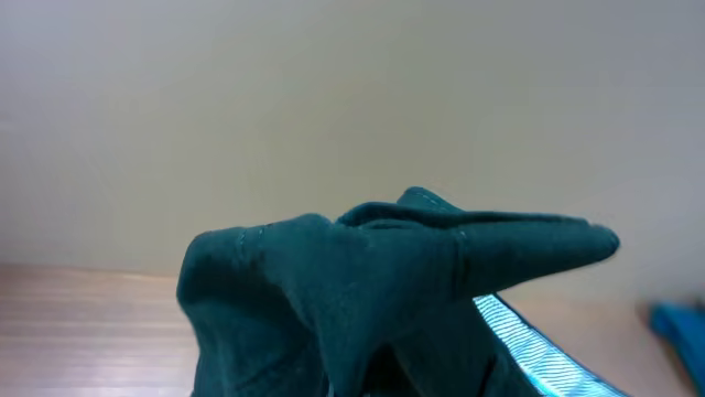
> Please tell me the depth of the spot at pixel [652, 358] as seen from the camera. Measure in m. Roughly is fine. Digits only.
0.56
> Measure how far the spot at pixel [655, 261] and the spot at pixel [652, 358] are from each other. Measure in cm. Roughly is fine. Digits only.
15
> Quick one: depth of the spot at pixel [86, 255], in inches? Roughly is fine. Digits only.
22
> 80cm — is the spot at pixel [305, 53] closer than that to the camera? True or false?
True.
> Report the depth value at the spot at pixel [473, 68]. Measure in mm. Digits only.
396
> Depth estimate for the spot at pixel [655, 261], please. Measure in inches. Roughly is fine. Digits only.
22
